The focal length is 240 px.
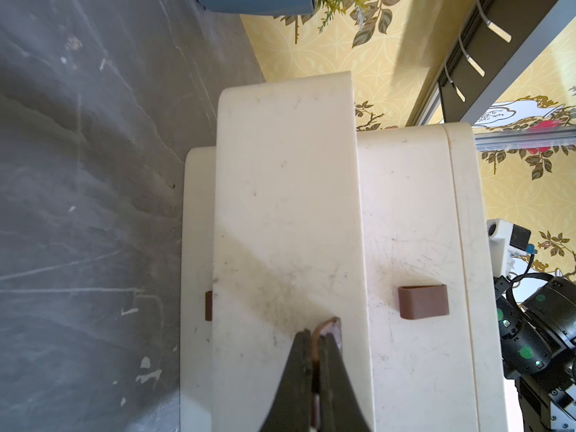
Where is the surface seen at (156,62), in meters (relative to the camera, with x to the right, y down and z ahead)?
(-0.104, -0.115, 0.200)

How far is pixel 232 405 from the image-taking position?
0.106 metres

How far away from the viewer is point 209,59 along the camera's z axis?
0.928ft

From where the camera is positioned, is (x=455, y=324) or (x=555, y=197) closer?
(x=455, y=324)

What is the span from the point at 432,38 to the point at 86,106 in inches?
21.83

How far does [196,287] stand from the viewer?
8.71 inches

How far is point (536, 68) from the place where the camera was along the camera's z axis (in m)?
0.494

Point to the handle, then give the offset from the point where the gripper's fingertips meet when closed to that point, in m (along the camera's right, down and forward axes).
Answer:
[332,324], offset (0.008, -0.009, -0.003)

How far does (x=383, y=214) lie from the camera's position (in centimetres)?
18.8

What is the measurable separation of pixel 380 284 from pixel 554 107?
34.31 inches

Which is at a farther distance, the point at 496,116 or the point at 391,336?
the point at 496,116

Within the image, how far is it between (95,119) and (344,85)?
0.145 m

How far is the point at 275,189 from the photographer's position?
10.6 centimetres

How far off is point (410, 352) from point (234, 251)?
15.7cm

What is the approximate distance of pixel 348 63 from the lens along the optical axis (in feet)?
1.642

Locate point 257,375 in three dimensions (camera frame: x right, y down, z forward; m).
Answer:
(-0.012, 0.062, 0.104)

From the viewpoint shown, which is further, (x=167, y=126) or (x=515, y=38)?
(x=515, y=38)

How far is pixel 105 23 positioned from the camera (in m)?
0.159
